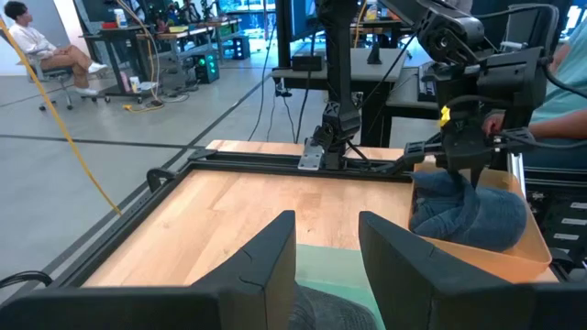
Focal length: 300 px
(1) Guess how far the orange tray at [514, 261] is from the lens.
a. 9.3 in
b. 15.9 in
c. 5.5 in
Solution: b
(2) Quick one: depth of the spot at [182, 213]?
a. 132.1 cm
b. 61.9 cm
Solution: b
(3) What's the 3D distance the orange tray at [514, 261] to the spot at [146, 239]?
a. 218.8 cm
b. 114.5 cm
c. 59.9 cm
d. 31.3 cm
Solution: c
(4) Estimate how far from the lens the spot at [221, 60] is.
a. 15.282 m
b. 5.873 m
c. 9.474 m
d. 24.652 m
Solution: b
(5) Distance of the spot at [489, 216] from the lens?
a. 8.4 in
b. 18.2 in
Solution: b
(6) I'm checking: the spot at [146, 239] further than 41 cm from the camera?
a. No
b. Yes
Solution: b
